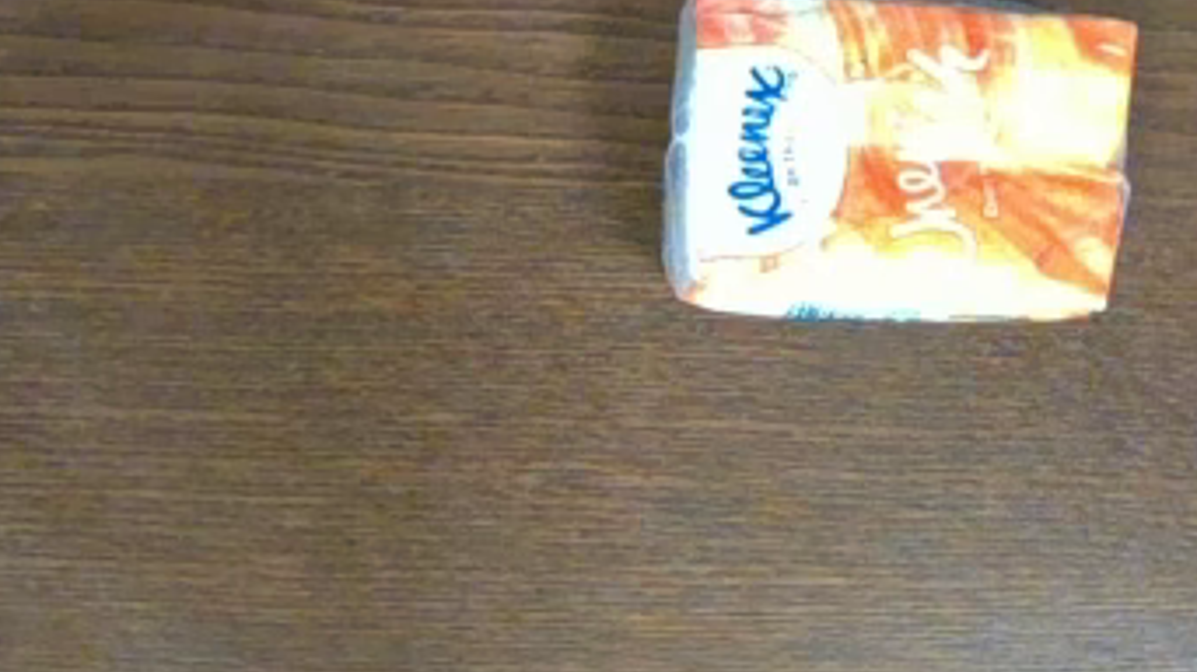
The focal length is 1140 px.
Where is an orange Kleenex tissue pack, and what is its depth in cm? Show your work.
Location: (894, 173)
Opposite edges: (673, 142), (1126, 179)
Size in pixels = √((1126 − 673)² + (179 − 142)²) = 455 px
Real size ≈ 7.7 cm
Depth = focal length × real size ÷ size in pixels = 1140 × 7.7 ÷ 455 = 19.3 cm
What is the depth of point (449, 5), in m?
0.206
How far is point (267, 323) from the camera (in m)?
0.209
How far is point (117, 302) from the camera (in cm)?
20.7
